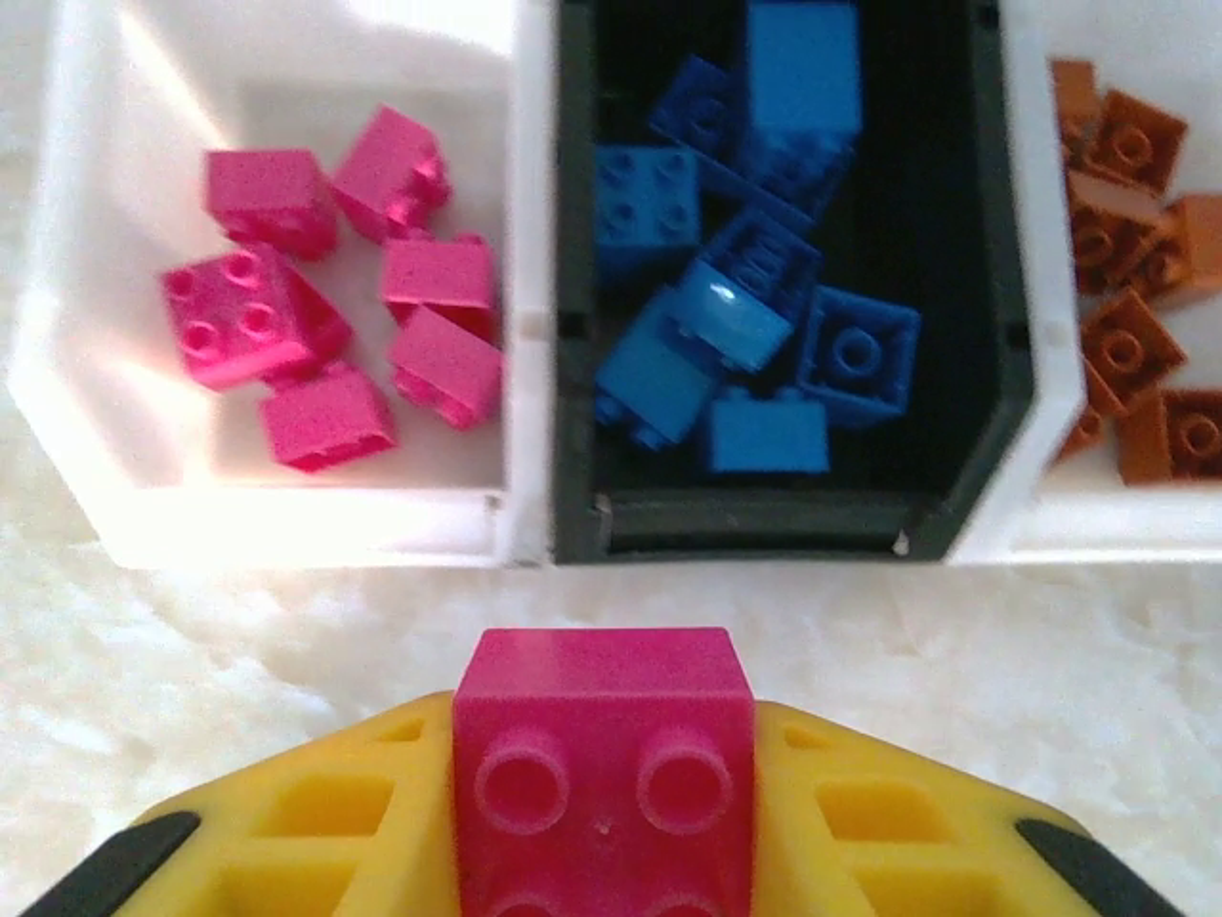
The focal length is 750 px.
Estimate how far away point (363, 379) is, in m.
0.219
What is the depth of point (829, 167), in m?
0.232
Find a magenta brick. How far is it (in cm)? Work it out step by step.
Pixel: (270, 195)
Edge pixels: (207, 204), (335, 204)
Size in the image = 335 − 207 = 128 px
Real size ≈ 3.7 cm
Depth = focal length × real size ÷ size in the image = 750 × 3.7 ÷ 128 = 21.7 cm
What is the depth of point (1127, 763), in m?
0.254
